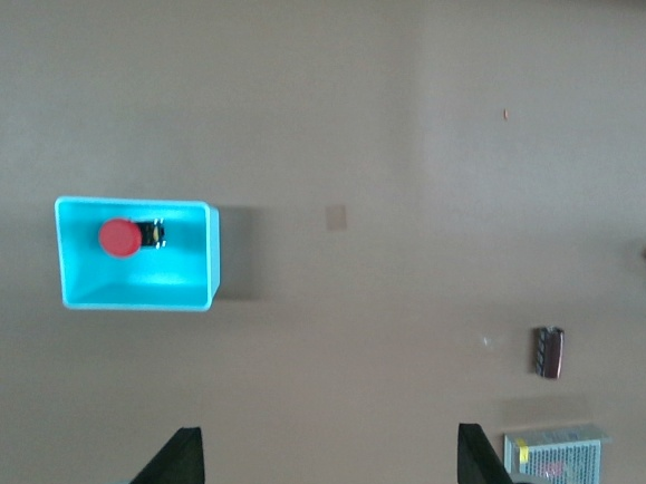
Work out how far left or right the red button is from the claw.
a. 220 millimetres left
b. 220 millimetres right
a. 220 millimetres left
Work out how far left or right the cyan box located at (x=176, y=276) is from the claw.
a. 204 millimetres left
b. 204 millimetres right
a. 204 millimetres left
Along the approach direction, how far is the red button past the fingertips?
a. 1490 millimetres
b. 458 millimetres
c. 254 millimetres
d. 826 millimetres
c. 254 millimetres
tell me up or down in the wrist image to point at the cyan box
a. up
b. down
a. up
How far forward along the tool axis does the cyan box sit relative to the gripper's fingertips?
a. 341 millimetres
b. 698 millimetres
a. 341 millimetres
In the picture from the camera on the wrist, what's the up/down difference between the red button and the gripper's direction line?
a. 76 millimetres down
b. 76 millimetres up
b. 76 millimetres up
